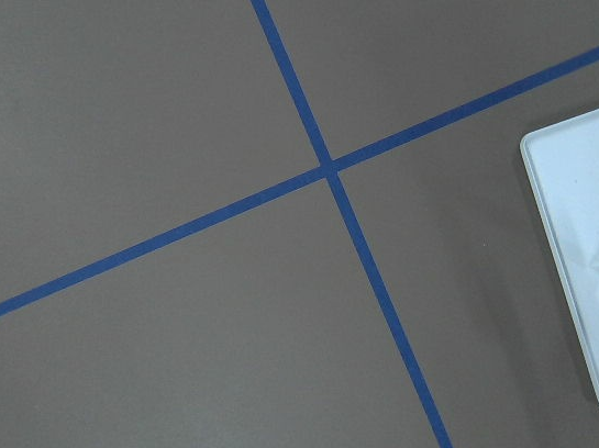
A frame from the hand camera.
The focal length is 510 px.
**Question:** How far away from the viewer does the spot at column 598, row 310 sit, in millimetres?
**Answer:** 419 millimetres

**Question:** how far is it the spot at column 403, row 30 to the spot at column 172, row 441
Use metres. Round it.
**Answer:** 0.39 metres

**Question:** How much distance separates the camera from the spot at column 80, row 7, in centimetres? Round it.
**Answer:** 40 centimetres

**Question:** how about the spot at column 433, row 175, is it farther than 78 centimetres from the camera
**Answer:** nope

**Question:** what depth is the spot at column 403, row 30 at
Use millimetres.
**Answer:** 400 millimetres

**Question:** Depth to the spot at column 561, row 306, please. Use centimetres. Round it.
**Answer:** 42 centimetres

